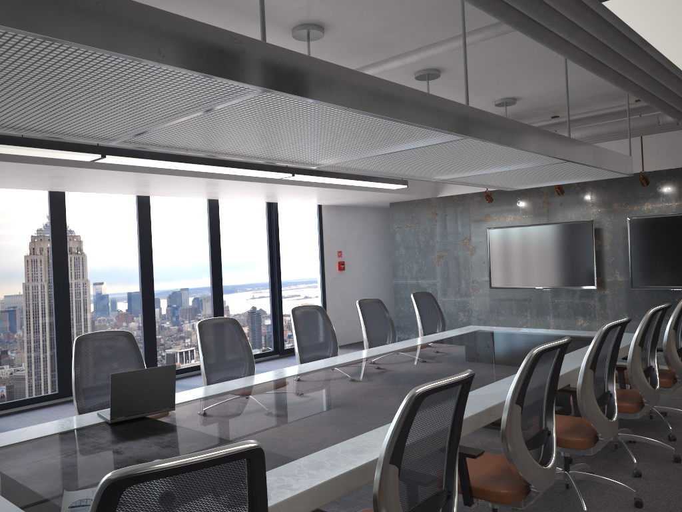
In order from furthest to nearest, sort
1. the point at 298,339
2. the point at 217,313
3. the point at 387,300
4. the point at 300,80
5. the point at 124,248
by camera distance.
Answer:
the point at 387,300, the point at 217,313, the point at 124,248, the point at 298,339, the point at 300,80

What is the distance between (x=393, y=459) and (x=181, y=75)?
1.60 metres

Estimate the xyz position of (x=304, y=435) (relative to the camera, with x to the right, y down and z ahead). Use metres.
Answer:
(-0.18, 0.87, 2.85)

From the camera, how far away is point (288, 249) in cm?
994

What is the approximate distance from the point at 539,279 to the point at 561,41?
5.60 meters

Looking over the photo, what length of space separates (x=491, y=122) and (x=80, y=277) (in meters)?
5.67

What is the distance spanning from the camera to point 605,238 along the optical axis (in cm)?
813

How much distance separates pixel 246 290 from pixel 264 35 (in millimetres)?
7176

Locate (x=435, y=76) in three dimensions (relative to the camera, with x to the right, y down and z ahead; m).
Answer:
(0.92, -1.74, 5.72)

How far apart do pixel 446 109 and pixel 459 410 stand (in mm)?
1840

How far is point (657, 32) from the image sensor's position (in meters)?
2.40

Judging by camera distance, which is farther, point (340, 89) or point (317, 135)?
point (317, 135)

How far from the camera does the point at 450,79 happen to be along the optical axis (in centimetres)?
598

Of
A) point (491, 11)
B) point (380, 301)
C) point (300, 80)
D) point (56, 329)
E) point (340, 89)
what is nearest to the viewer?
point (300, 80)

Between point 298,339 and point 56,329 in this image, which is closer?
point 298,339

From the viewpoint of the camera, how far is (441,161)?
4.65m

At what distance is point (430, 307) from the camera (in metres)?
6.76

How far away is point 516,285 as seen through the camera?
8886 mm

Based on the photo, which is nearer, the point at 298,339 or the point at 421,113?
the point at 421,113

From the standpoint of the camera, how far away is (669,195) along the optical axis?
7585mm

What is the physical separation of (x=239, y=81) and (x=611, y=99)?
619cm

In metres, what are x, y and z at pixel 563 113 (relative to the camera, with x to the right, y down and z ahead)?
(2.93, -1.87, 7.76)

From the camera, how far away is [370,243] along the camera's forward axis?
1153 centimetres
